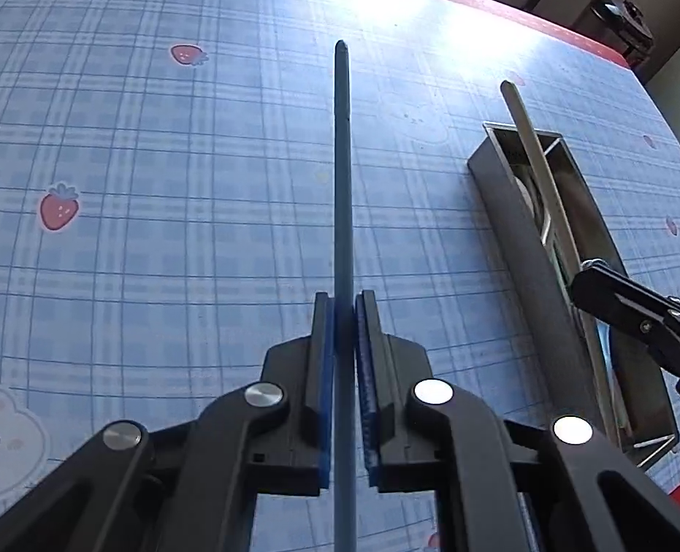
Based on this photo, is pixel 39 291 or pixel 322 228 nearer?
pixel 39 291

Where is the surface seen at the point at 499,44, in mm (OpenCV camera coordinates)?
(198, -276, 473)

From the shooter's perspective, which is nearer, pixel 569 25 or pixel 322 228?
pixel 322 228

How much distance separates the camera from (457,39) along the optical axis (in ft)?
1.454

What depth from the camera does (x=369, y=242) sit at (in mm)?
289

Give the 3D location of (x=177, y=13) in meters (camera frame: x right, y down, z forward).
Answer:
(-0.141, -0.218, 0.317)

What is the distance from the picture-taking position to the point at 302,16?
36.7cm

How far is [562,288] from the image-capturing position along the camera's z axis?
27.0 centimetres

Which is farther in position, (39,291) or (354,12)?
(354,12)

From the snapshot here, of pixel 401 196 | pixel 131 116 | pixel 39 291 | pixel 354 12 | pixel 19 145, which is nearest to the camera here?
pixel 39 291

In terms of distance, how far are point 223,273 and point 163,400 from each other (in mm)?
79

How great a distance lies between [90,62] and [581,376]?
1.327 ft

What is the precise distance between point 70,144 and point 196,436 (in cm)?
24.7

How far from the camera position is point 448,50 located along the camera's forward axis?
0.424m

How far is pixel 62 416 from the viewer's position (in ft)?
0.606

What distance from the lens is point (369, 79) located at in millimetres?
358

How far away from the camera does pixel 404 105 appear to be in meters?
0.359

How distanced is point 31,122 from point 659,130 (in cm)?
80.5

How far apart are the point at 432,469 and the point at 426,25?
47.8 cm

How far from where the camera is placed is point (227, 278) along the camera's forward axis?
24.6 centimetres

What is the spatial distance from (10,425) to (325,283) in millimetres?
196

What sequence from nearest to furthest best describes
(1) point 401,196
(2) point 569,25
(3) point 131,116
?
(3) point 131,116 → (1) point 401,196 → (2) point 569,25

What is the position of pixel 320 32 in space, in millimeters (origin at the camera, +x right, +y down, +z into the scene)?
(-18, -219, 364)
